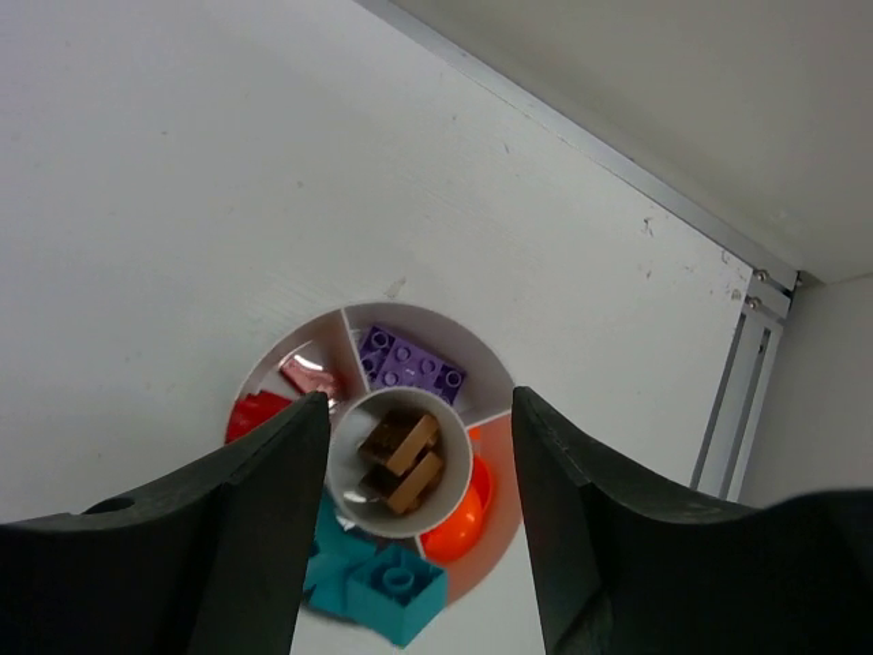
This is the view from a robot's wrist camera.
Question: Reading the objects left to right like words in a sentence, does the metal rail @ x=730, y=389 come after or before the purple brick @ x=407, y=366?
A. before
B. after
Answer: B

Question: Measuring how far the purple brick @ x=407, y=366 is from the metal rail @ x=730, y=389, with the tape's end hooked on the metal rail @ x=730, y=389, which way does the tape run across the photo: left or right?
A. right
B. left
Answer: B

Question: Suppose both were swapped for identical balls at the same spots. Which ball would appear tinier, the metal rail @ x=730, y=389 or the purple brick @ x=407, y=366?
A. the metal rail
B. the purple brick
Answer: A

